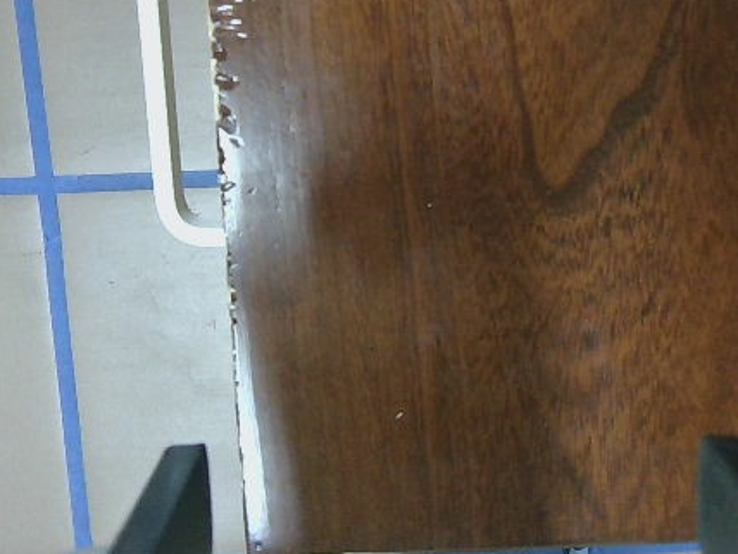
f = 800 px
Should the hand be moved left or right to match up with the whitish handle @ (154, 12)?
Left.
How far forward of the tool tip is the whitish handle @ (154, 12), along the tool axis?
13.0cm.
you need to point at the whitish handle @ (154, 12) - up or down in your camera picture?
Up.
